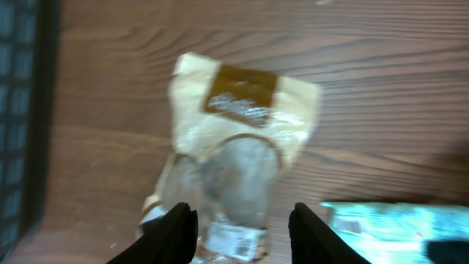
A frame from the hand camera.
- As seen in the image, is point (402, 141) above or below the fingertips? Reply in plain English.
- Point (402, 141) appears above the fingertips in the image.
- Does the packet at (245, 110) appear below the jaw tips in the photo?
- no
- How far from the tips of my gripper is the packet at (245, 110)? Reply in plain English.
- roughly 6 in
